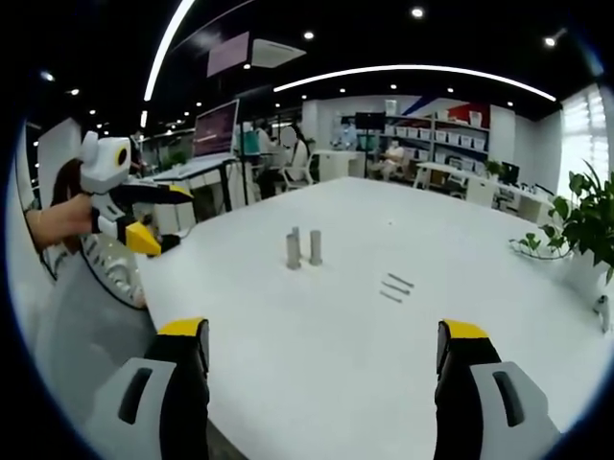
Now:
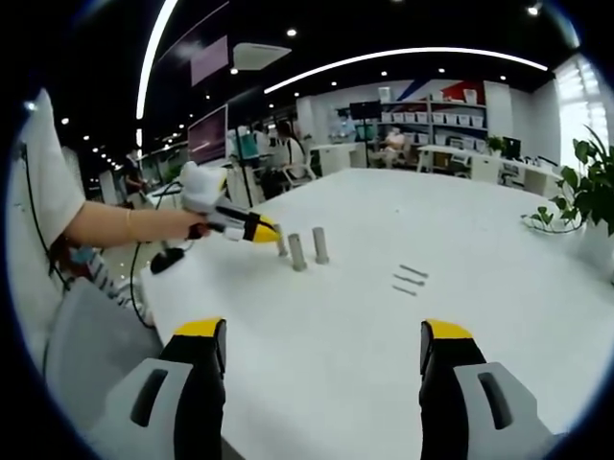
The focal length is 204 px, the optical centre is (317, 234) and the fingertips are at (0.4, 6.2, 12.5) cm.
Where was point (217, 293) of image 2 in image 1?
[211, 283]
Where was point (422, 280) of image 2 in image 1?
[408, 289]
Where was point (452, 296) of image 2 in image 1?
[435, 306]
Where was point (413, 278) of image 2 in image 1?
[400, 286]
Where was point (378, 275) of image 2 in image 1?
[367, 281]
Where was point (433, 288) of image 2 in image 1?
[418, 298]
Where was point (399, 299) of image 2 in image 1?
[385, 306]
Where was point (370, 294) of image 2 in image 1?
[359, 298]
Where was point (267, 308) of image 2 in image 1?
[259, 301]
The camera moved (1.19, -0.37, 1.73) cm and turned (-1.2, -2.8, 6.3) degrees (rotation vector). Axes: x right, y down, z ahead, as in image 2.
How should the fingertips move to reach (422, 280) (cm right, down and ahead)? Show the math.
Match in image 1: (408, 289)
Lens distortion: too large to triangulate
Depth by eye ≈ 28.1 cm
Right of the camera ≈ 16.3 cm
Down from the camera ≈ 7.2 cm
Offset = (right, down, depth) − fingertips = (16.3, 7.2, 28.1) − (0.4, 6.2, 12.5) = (15.9, 1.0, 15.6) cm
Between the fingers? no
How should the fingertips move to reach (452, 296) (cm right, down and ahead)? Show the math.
Match in image 1: (435, 306)
Lens distortion: too large to triangulate
Depth by eye ≈ 23.7 cm
Right of the camera ≈ 19.5 cm
Down from the camera ≈ 9.0 cm
Offset = (right, down, depth) − fingertips = (19.5, 9.0, 23.7) − (0.4, 6.2, 12.5) = (19.1, 2.8, 11.2) cm
Between the fingers? no
